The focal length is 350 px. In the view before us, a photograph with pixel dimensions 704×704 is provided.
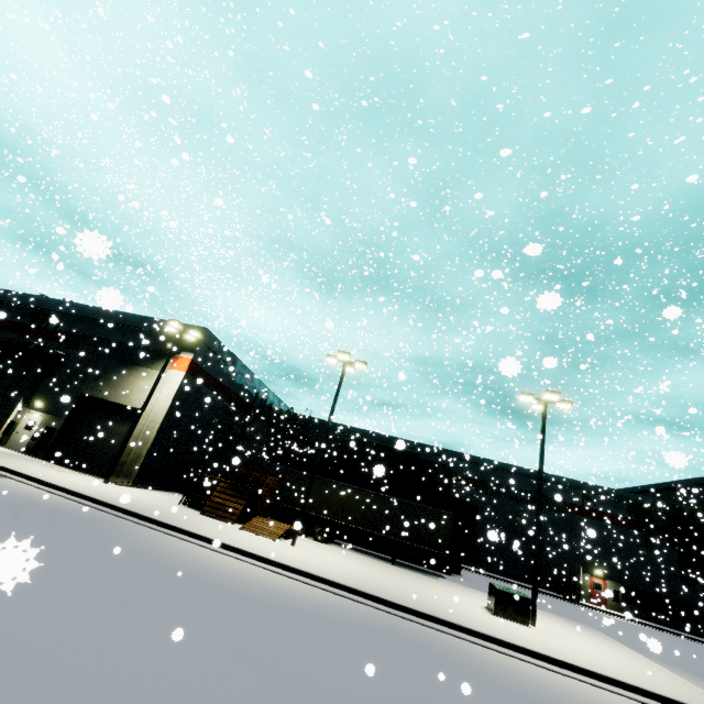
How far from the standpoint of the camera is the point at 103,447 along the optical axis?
2261 centimetres

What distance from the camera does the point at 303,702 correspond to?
16.8ft

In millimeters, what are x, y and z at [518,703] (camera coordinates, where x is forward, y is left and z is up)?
(7258, -3436, -7246)

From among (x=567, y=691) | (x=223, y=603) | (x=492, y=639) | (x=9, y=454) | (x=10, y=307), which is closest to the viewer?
(x=223, y=603)

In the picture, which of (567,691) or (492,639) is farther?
(492,639)

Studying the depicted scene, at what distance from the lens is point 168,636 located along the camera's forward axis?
5879 mm

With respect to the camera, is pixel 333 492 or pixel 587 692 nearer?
pixel 587 692

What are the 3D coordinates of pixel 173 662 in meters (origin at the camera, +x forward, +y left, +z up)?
(5.16, 2.62, -4.55)

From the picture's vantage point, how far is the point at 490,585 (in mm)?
15438

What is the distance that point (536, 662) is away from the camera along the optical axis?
1015 centimetres

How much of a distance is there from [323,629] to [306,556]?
756cm

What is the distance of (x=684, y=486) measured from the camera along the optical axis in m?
43.2

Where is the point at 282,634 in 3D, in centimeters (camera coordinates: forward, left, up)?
(727, 144, -583)

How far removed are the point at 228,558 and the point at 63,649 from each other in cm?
804

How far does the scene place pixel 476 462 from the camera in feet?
129

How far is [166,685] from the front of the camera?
4.62 m

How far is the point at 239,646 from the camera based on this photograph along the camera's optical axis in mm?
6238

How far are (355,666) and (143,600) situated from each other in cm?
436

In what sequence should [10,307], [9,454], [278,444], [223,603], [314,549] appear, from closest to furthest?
[223,603] → [314,549] → [9,454] → [10,307] → [278,444]

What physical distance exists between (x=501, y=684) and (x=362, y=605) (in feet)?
14.5

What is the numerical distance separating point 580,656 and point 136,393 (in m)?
26.1

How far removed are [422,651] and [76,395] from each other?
2624cm

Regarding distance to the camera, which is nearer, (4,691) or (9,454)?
(4,691)
